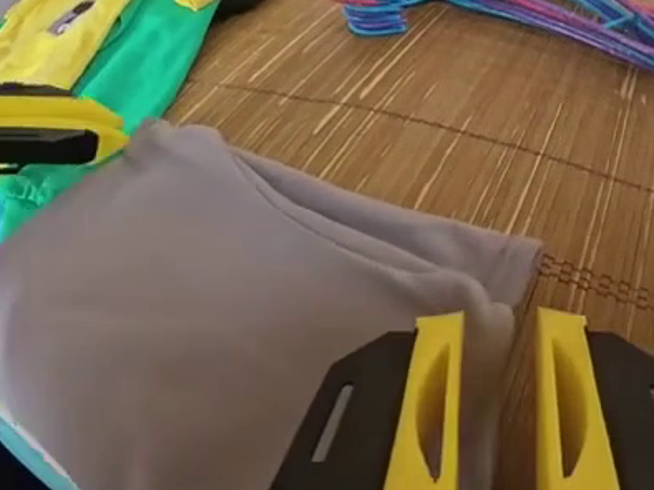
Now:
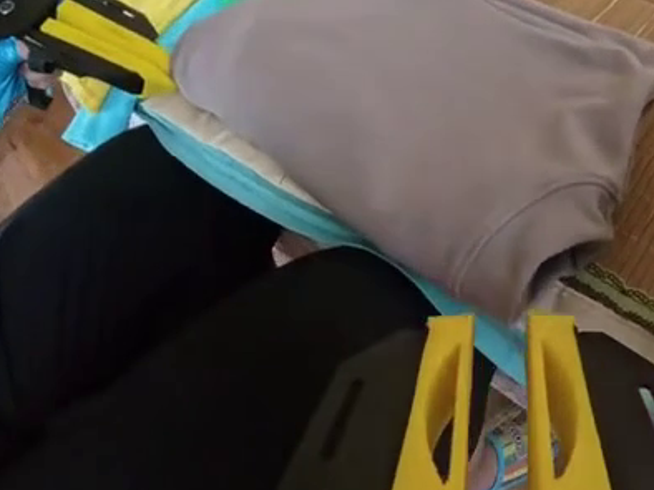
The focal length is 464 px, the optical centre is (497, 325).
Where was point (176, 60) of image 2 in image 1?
out of view
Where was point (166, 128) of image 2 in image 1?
out of view
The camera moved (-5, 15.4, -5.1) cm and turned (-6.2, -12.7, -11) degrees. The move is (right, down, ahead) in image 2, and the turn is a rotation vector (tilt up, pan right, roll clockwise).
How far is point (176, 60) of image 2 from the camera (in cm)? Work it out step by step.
In image 1: out of view, so can't triangulate
Estimated depth ≈ 34.7 cm
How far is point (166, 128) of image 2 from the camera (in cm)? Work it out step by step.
In image 1: out of view, so can't triangulate
Estimated depth ≈ 39.0 cm
